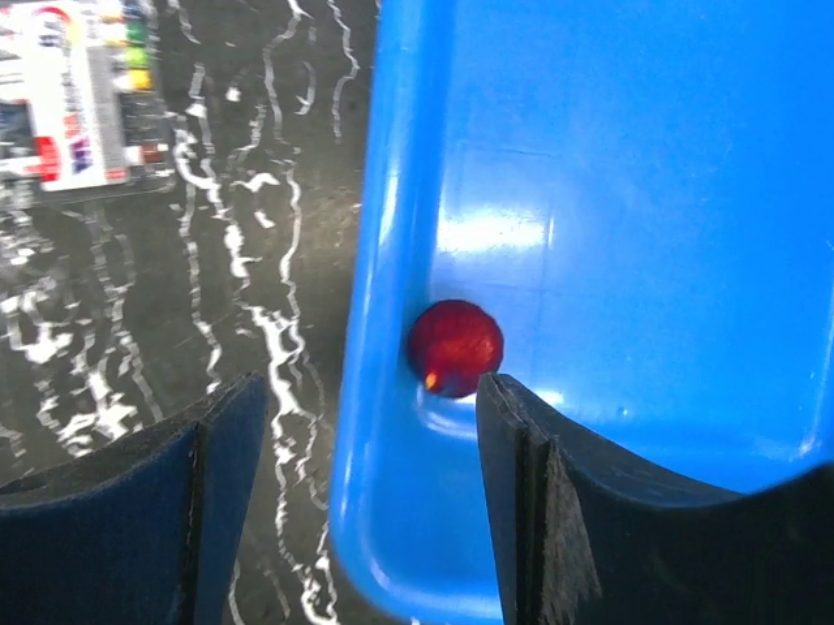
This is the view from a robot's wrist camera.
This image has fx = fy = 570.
**The blue tub at [658, 169] is on the left or the right of the end effector?**
right

**Which is nearer the gripper, the dark red fig-shaped toy food at [455, 337] or the marker pack at [7, 107]?**
the dark red fig-shaped toy food

**remaining gripper advance to the blue tub at [658, 169] in cm?**
17.8 centimetres

